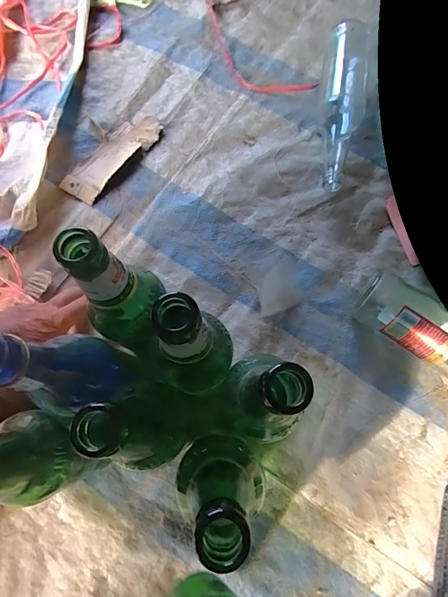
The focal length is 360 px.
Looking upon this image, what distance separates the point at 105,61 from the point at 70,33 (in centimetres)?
8.2

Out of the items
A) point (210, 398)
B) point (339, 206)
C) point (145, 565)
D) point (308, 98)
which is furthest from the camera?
point (308, 98)

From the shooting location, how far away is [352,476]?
0.402m

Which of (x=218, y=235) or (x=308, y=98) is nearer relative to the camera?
(x=218, y=235)

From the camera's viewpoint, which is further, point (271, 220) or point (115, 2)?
point (115, 2)

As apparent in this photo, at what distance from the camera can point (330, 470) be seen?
1.329ft

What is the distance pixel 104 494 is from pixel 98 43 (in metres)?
0.707

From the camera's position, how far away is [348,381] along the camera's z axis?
43.7cm

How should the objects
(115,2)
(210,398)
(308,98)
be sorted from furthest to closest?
(115,2) > (308,98) > (210,398)

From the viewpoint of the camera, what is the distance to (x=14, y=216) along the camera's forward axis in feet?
1.515

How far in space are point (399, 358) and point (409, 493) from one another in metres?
0.154

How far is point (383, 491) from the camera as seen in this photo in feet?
1.322

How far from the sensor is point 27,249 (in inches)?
19.32

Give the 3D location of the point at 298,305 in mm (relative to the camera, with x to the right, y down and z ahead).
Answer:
(98, 9, 466)

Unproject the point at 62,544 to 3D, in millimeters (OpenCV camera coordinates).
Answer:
(-176, 268, 387)

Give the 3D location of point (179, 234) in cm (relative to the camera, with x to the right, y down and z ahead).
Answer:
(-6.2, -9.0, 49.8)

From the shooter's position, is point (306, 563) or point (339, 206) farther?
point (339, 206)

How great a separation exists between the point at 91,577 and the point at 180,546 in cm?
9.9

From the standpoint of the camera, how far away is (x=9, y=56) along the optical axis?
0.604 metres

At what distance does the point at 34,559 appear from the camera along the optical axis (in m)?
0.385

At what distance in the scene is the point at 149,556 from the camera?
1.237 feet

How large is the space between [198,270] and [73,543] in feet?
1.122

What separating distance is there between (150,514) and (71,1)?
2.698 feet
